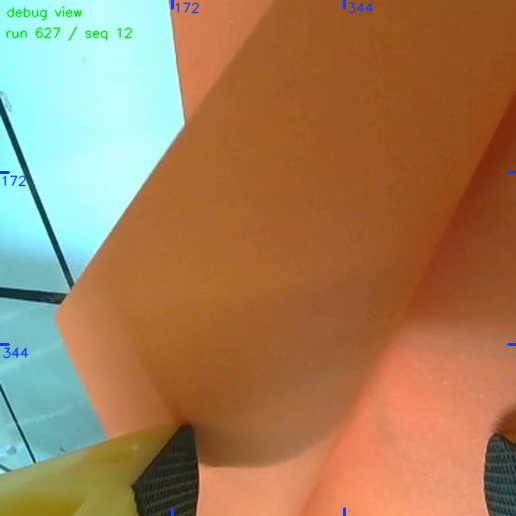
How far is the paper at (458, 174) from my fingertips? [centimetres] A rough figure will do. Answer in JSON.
{"answer_cm": 5}

